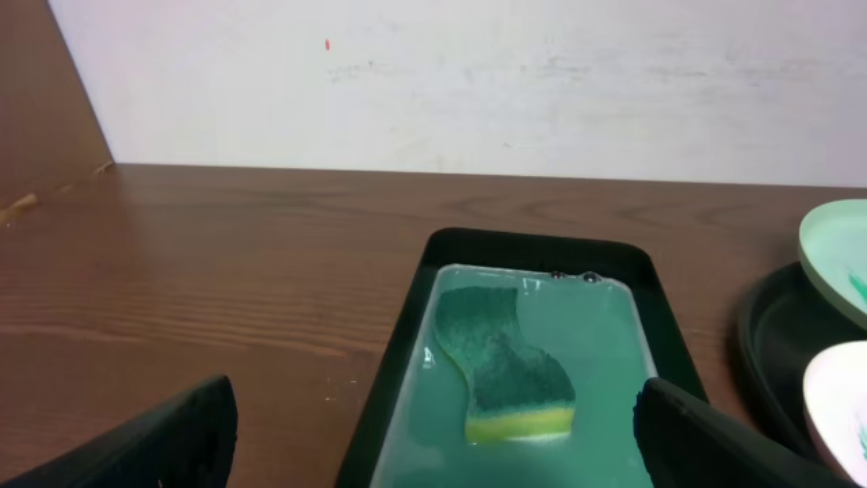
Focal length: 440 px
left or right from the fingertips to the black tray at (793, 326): Right
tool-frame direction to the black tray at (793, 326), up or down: Down
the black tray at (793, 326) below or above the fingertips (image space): Above
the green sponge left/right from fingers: 5.7 centimetres right
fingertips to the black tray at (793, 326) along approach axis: 20.9 centimetres
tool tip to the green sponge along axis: 14.8 centimetres
